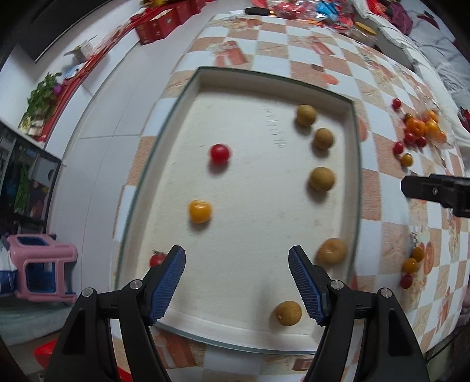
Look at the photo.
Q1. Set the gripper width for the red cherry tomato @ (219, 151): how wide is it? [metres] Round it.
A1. roughly 0.02 m

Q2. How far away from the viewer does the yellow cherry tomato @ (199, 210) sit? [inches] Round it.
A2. roughly 6 in

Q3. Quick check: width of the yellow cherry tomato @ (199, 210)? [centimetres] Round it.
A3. roughly 2 cm

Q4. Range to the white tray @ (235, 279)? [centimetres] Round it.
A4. roughly 16 cm

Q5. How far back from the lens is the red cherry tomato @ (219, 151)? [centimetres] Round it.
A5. roughly 17 cm

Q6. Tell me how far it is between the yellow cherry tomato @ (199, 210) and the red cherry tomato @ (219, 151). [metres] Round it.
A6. roughly 0.06 m

